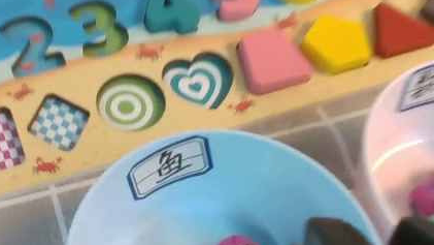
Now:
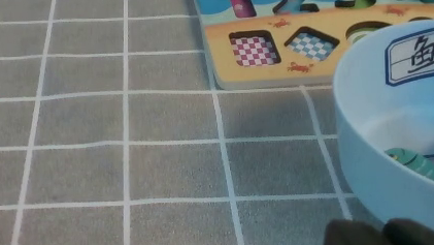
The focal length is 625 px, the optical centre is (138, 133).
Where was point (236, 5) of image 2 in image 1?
out of view
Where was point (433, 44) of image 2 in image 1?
[178, 155]
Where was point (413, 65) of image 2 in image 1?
[161, 176]
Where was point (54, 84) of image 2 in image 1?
out of view
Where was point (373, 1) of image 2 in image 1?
[125, 38]
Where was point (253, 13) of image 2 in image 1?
out of view
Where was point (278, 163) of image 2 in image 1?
out of view
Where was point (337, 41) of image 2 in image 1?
[88, 113]
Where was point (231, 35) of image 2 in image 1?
out of view
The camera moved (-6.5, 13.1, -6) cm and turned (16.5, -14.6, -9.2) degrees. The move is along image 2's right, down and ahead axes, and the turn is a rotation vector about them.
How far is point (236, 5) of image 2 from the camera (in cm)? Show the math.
In image 1: out of view, so can't triangulate
Depth by eye ≈ 38.9 cm
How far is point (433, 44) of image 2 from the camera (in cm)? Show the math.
In image 1: (178, 155)
Lens distortion: small
Corrected for the turn = (178, 155) rotated by (-16.5, 14.6, 9.2) degrees = (332, 370)
Shift in y = 370 - 44 = 326 px
Pixels from centre = 370 - 133 = 237 px
Depth = (focal length * move down - pixels from centre * move ahead) / shift = (625 * 13.1 - 237 * (-6)) / 326 = (8187.5 - (-1422)) / 326 = 9609.5 / 326 = 29.5 cm
